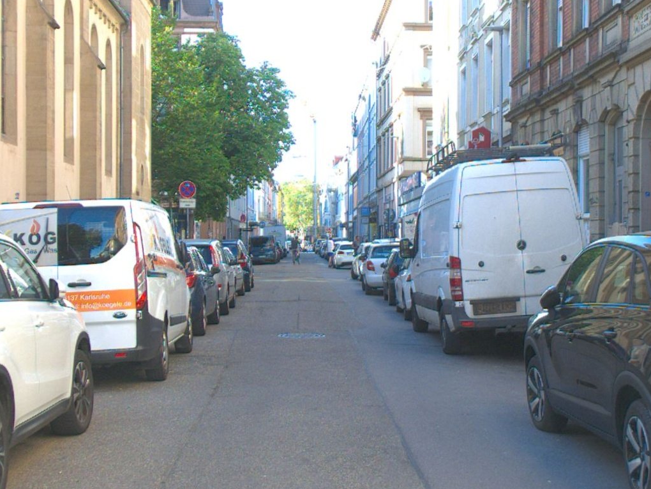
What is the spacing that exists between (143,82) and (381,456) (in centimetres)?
3385

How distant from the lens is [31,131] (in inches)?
961

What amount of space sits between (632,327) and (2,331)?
385 cm

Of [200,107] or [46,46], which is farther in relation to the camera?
[200,107]

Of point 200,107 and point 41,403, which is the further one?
point 200,107

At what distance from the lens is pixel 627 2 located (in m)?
18.8

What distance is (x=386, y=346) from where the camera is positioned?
50.1 feet

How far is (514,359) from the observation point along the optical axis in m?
14.2

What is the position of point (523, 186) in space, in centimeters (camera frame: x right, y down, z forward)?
(269, -75, 1402)

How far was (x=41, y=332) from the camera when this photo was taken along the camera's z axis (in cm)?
698

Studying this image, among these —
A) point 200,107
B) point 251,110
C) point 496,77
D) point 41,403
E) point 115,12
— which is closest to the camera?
point 41,403

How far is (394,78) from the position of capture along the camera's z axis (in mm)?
65371

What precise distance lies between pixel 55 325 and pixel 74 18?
23778mm

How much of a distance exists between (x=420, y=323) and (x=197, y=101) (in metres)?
25.9

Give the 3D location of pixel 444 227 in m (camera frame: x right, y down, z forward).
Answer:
(1.71, -0.23, 14.79)

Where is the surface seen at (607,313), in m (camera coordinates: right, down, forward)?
(1.91, 0.44, 6.98)

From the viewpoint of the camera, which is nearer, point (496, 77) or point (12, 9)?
point (12, 9)

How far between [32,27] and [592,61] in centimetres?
1288

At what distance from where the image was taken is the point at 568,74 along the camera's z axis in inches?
911

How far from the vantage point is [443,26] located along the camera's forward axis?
4248 cm

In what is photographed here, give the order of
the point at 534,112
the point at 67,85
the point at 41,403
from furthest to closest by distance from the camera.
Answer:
the point at 67,85
the point at 534,112
the point at 41,403

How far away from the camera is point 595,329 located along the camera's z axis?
7215 mm

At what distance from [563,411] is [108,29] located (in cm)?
2872
